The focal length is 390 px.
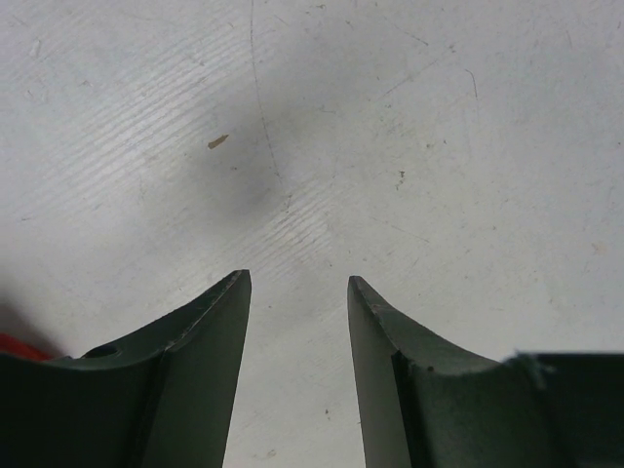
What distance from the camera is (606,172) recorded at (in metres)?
0.273

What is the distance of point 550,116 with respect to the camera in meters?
0.250

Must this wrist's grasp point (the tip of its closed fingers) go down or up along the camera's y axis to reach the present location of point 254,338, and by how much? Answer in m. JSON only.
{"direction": "down", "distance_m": 0.050}

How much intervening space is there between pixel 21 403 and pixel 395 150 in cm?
22.4

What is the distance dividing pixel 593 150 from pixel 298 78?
213 millimetres

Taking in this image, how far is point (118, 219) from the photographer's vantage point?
0.214m

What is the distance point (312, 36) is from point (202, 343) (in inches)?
7.06

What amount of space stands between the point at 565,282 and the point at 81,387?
339 mm

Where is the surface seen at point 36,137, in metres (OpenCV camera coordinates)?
(-0.140, -0.051, 0.194)

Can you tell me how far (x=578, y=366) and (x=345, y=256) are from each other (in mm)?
218

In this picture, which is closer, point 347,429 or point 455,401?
point 455,401

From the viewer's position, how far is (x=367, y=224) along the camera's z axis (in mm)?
247

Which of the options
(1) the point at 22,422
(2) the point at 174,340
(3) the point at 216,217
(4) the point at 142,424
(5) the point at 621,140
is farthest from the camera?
(5) the point at 621,140

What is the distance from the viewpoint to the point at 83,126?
197 mm

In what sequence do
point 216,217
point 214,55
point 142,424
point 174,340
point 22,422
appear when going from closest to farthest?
point 22,422, point 142,424, point 174,340, point 214,55, point 216,217

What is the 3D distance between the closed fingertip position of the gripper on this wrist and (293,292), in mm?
104

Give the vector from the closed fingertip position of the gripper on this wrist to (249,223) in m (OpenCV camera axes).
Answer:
(-0.032, -0.026, 0.081)

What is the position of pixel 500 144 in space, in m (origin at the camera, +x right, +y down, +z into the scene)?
(0.125, -0.061, 0.249)

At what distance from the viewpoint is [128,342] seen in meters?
0.080

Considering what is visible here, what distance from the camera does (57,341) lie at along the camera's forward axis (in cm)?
22.9

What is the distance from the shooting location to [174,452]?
7.6 cm

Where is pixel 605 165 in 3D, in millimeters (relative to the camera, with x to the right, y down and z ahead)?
(212, -52, 271)

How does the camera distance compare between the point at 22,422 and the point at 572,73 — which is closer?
the point at 22,422

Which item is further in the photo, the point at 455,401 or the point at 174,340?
the point at 174,340

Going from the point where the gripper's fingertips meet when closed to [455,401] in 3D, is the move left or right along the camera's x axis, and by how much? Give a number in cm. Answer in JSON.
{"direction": "right", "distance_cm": 2.3}

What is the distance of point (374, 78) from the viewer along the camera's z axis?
220 mm

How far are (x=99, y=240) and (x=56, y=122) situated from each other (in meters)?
0.065
